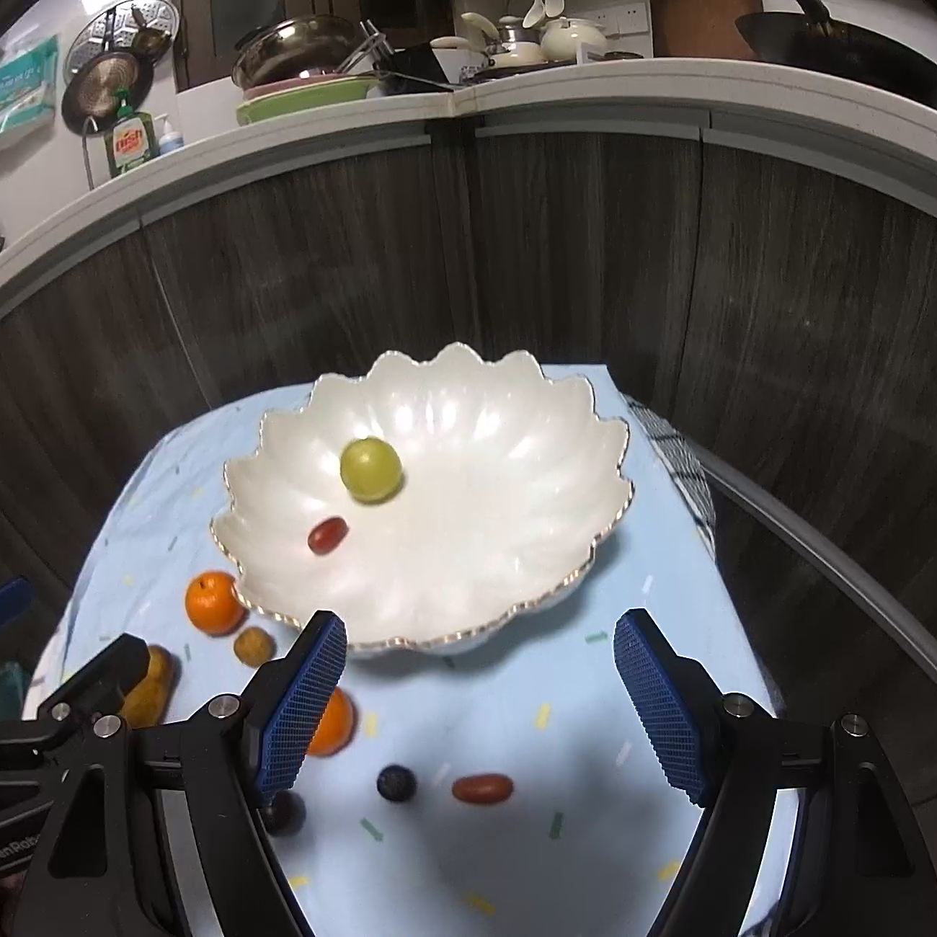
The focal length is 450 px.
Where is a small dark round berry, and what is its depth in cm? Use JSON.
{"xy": [396, 783], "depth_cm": 18.9}
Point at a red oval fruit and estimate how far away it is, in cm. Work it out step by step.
Location: (328, 535)
Edge pixels: (311, 551), (343, 520)
Size in the image = √((343 - 311)² + (551 - 520)²) = 45 px
Physical size ≈ 3.2 cm
Distance = focal length · physical size / size in the image = 450 · 3.2 / 45 = 32.0 cm
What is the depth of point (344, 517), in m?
0.332
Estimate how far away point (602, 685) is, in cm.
22.7
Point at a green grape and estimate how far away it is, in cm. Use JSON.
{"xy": [369, 469], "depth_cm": 31.7}
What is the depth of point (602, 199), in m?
0.369
